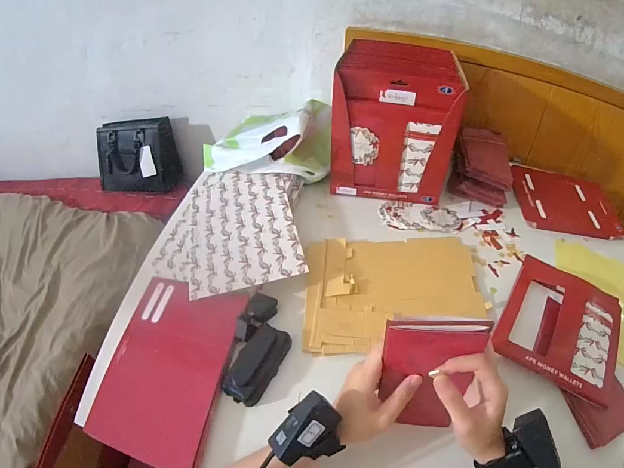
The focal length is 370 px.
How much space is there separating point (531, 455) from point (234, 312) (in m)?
0.398

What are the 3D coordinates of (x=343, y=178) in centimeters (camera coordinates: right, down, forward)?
(5.4, -9.9, 65.0)

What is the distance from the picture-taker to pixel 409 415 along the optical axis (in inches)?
12.14

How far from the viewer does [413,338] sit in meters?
0.338

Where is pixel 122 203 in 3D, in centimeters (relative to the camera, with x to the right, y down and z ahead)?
(-54.9, -10.0, 94.8)

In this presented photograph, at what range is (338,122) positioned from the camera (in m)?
0.569

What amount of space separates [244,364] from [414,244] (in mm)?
324

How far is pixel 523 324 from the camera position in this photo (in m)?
0.430

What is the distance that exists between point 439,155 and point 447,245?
0.151m

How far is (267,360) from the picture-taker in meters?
0.433

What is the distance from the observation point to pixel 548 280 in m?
0.491

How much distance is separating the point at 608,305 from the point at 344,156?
512 millimetres

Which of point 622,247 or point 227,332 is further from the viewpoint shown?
point 622,247

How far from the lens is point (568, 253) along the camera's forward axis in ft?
1.801

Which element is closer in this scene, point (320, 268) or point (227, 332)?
point (227, 332)

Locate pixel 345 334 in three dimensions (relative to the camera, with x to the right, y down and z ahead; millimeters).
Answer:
(42, 130, 460)

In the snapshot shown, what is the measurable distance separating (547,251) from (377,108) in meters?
0.390

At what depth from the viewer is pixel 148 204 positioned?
929 mm

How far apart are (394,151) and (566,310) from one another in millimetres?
374

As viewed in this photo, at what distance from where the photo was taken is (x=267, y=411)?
40.1 centimetres
